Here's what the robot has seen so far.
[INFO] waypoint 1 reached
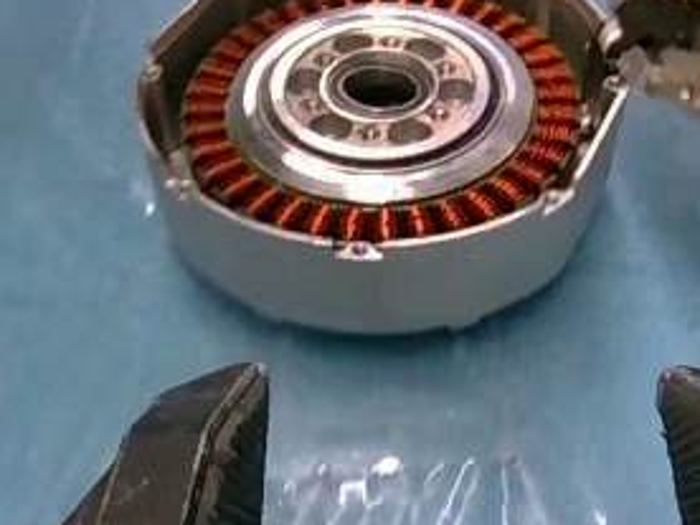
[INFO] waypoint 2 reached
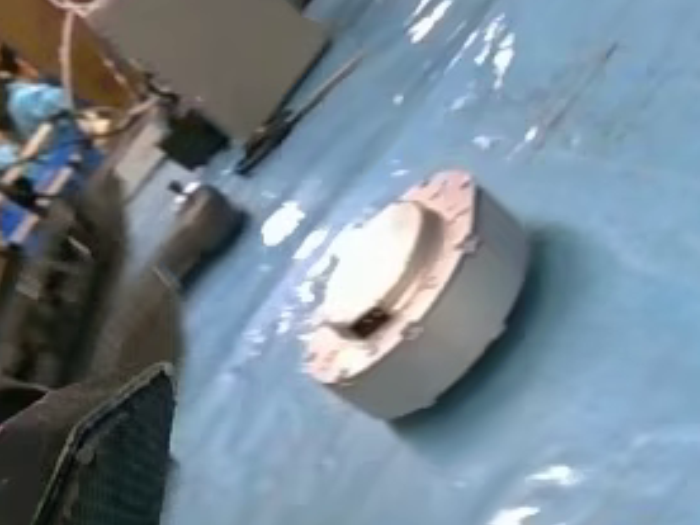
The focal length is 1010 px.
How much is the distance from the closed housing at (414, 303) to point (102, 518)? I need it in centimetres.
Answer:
I get 24.9 centimetres.
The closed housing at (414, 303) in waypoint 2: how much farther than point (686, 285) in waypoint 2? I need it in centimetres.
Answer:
4.6 centimetres behind.
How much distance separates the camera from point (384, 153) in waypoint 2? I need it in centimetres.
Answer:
I'd say 54.1 centimetres.
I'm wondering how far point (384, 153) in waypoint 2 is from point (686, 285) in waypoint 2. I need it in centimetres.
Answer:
About 28.1 centimetres.
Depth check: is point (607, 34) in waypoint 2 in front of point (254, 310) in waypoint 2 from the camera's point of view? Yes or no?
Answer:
yes
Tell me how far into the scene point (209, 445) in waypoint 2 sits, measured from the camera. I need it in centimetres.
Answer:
I'd say 48.7 centimetres.
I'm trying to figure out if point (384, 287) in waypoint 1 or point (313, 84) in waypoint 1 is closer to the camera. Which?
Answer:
The nearer one is point (384, 287) in waypoint 1.
